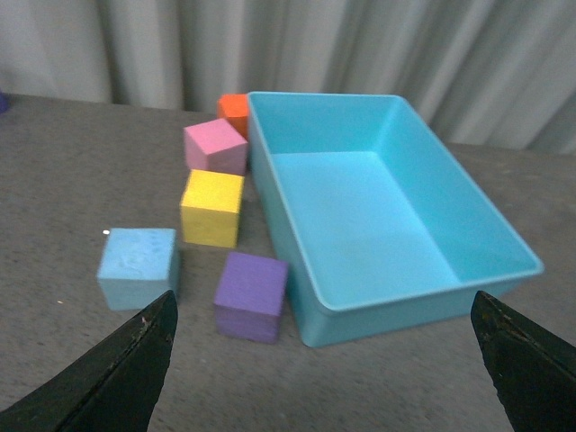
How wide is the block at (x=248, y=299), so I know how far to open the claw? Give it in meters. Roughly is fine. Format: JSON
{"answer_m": 0.06}
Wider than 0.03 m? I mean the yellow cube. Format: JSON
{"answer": true}
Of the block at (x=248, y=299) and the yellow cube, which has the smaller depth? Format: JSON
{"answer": "block"}
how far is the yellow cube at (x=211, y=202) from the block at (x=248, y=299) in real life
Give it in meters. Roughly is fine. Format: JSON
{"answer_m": 0.12}
